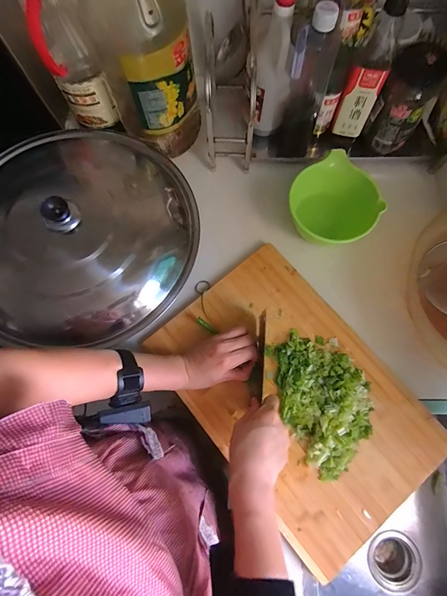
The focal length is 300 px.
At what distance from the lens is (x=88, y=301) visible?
0.462 metres

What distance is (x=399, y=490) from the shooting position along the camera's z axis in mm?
455

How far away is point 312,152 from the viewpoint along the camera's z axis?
65.0 cm

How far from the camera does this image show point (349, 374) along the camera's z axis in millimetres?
485

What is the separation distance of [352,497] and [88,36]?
83.4 cm

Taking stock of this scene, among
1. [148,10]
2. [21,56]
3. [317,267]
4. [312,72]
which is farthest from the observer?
[21,56]

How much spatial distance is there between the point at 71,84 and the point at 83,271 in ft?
1.173

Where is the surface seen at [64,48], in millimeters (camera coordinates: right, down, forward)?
(-265, -416, 521)

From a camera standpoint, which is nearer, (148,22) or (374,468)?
(148,22)

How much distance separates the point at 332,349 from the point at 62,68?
0.658 meters

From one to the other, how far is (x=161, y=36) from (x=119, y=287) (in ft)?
1.192

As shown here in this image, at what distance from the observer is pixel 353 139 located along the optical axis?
0.607 m

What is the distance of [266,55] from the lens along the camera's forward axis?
0.485 meters

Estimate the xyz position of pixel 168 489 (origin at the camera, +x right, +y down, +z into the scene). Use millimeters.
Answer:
(-70, 243, 372)

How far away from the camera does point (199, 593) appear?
0.328m

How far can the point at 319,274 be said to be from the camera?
0.624m

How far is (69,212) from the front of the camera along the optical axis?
455 millimetres

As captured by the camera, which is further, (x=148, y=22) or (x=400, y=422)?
(x=400, y=422)

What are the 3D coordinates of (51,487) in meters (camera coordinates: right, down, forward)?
(-0.124, 0.138, 0.214)

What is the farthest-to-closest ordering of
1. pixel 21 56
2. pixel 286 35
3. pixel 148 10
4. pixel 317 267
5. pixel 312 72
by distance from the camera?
pixel 21 56 → pixel 317 267 → pixel 312 72 → pixel 286 35 → pixel 148 10

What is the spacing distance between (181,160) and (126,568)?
669mm

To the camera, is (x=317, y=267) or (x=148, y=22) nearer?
(x=148, y=22)

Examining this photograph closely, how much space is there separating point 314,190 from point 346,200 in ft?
0.194
